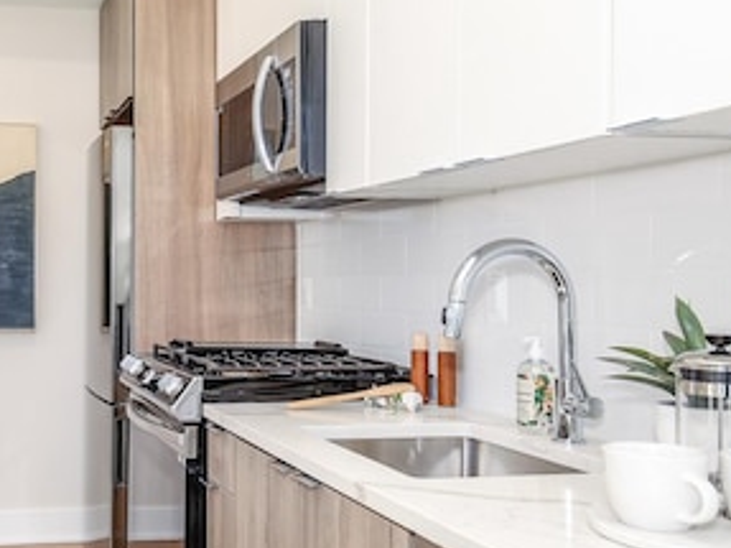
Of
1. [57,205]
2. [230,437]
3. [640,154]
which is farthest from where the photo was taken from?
[57,205]

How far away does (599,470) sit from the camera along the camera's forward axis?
1692mm

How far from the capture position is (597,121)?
1.44 metres

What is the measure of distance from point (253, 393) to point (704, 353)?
1.24 m

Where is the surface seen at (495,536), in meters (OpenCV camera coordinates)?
(0.15, 0.31, 1.18)

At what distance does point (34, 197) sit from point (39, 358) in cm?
70

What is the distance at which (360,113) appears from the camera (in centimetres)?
224

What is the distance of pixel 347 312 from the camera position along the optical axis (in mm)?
3082

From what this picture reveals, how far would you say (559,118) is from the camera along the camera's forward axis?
152 cm

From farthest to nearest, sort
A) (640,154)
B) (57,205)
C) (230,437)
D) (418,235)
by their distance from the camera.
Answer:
(57,205) > (418,235) > (230,437) > (640,154)

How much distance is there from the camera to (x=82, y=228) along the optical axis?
4197mm

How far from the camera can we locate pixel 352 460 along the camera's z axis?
1696 millimetres

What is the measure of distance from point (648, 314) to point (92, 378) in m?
2.58

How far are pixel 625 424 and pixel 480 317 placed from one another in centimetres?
58

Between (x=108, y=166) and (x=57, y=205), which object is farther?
(x=57, y=205)

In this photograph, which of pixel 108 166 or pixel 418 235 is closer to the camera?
pixel 418 235

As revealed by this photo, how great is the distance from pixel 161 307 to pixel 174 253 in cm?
19

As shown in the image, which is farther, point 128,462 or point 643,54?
point 128,462

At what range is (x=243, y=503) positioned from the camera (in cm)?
207

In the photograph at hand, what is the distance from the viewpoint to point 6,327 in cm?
401

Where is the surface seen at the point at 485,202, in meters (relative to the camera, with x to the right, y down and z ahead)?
(0.27, -0.17, 2.39)

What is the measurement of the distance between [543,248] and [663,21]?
791 millimetres

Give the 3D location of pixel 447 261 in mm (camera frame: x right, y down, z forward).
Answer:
(197, -31, 2542)
